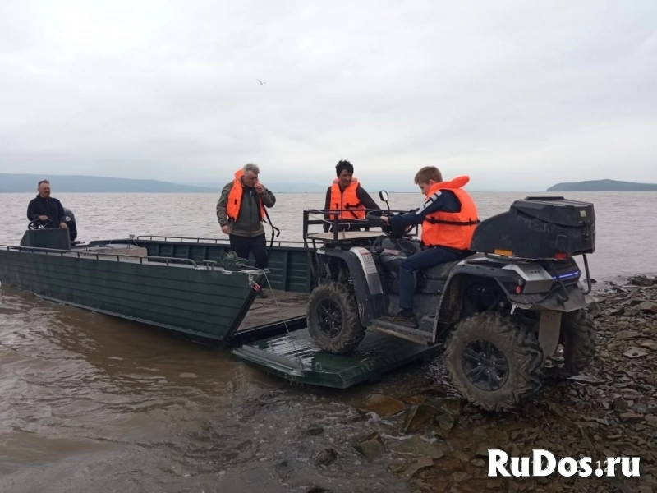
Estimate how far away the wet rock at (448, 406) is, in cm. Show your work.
Edge pixels: (436, 403), (464, 403)
Physical size: about 20.7 cm
Apparent size = 464 - 436 = 28 px
Focal length: about 520 px
Depth = focal length * physical size / apparent size = 520 * 20.7 / 28 = 384.4 cm
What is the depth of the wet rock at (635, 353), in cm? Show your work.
Edge pixels: (623, 353), (647, 353)
Physical size: about 23.7 cm
Apparent size = 647 - 623 = 24 px
Depth = focal length * physical size / apparent size = 520 * 23.7 / 24 = 513.5 cm
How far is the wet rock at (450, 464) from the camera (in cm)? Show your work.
Edge pixels: (436, 464), (461, 464)
Physical size: about 16.0 cm
Apparent size = 461 - 436 = 25 px
Depth = focal length * physical size / apparent size = 520 * 16.0 / 25 = 332.8 cm
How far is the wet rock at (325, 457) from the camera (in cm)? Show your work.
Edge pixels: (316, 457), (337, 457)
Physical size: about 14.1 cm
Apparent size = 337 - 316 = 21 px
Depth = focal length * physical size / apparent size = 520 * 14.1 / 21 = 349.1 cm
